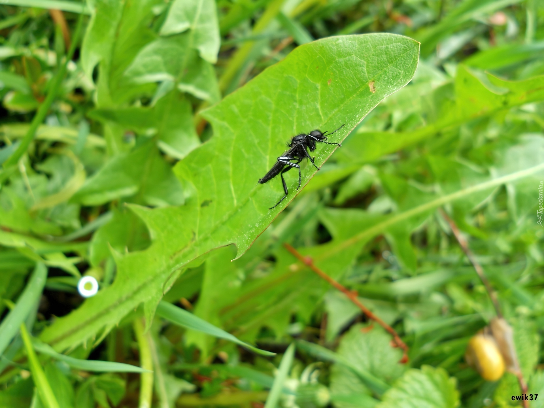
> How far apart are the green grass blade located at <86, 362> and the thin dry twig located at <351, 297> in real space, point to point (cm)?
approx. 5.2 cm
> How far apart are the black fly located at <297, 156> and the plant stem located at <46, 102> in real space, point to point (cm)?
approx. 4.8 cm
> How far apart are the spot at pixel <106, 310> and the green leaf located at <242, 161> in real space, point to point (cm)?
approx. 3.1 cm
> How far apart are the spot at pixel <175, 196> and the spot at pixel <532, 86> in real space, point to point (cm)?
approx. 6.2 cm
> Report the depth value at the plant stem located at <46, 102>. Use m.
approx. 0.083 m
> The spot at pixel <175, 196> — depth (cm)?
approx. 8.7 cm
